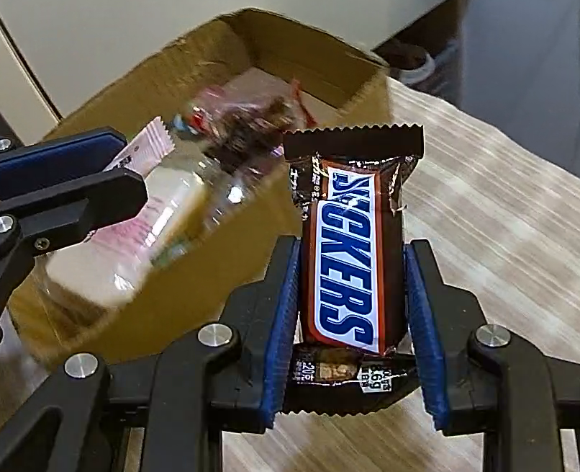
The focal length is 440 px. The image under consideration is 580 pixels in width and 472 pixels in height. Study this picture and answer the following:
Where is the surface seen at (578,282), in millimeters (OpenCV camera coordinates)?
(153, 33, 204)

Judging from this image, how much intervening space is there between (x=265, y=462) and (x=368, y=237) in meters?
0.149

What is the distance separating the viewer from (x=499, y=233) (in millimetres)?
234

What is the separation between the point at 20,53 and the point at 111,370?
0.329 meters

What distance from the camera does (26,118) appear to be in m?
0.326

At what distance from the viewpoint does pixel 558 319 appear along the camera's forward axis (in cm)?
19.9

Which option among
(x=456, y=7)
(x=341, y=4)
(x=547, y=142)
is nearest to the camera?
(x=341, y=4)

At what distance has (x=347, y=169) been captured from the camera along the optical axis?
12.5 cm

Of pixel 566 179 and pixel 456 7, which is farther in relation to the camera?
pixel 456 7

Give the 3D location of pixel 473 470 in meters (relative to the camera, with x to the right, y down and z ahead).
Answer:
(0.079, 0.115, 0.176)

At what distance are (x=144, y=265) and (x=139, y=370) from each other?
15.7cm

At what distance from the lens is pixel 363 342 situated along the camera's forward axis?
0.351ft

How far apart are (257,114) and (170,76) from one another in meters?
0.118

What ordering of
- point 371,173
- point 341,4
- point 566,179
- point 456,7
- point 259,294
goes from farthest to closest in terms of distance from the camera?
point 456,7 > point 341,4 > point 566,179 > point 371,173 > point 259,294

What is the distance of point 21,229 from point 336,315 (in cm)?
9.4

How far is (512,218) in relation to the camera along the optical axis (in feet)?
0.773

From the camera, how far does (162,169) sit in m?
0.274

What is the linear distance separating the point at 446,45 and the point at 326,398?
75.5 centimetres

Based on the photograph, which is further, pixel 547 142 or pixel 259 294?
pixel 547 142

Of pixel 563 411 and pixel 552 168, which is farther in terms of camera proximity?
pixel 552 168

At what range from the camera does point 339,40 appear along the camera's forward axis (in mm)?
263

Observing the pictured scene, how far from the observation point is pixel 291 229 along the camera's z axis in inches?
10.03

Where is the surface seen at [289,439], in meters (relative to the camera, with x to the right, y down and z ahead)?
(-0.003, 0.103, 0.207)
